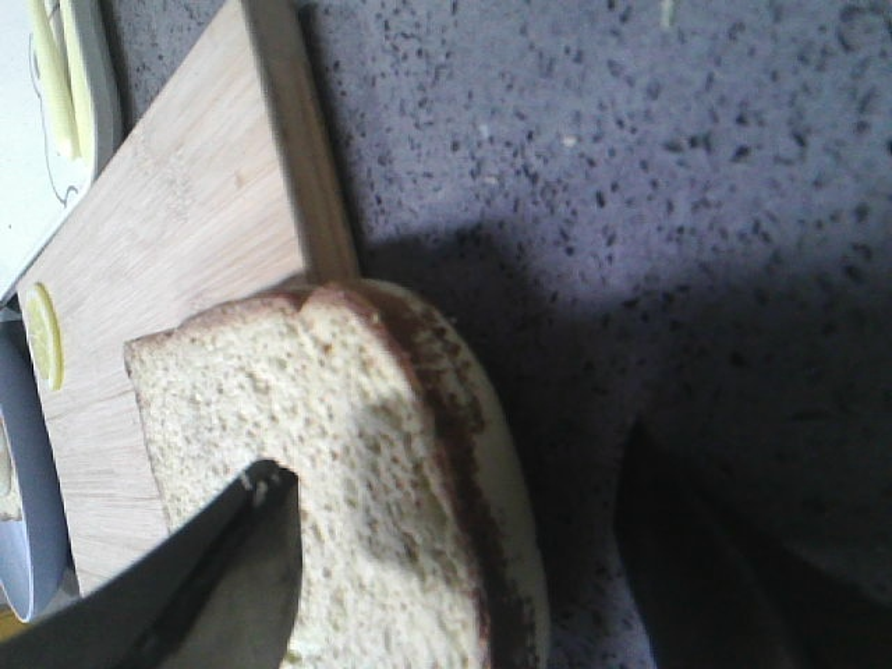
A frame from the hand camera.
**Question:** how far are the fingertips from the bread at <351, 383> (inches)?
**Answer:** ~1.2 inches

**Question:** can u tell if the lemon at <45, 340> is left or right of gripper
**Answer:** left

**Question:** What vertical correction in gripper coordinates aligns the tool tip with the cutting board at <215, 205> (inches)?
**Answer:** 1.2 inches up

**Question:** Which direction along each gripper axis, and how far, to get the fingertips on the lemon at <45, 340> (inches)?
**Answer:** 8.2 inches left, 2.5 inches down and 9.0 inches forward

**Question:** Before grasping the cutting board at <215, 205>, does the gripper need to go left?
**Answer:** yep

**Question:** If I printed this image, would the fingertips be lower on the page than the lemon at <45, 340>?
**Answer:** yep

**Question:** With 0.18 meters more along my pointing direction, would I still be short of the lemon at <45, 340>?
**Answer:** yep

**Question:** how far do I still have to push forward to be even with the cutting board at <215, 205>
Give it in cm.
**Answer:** ~10.0 centimeters

